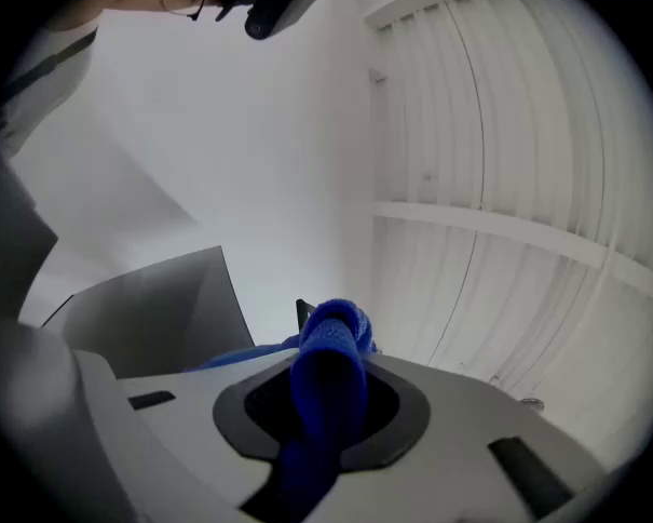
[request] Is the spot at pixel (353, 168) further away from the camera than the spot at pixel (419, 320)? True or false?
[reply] false
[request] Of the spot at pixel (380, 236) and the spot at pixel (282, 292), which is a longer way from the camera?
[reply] the spot at pixel (380, 236)
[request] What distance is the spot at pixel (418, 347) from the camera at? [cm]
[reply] 125.4 cm
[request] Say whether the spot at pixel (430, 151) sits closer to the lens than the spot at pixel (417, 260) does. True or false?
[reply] true
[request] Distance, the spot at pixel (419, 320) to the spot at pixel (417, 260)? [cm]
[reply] 50.7 cm
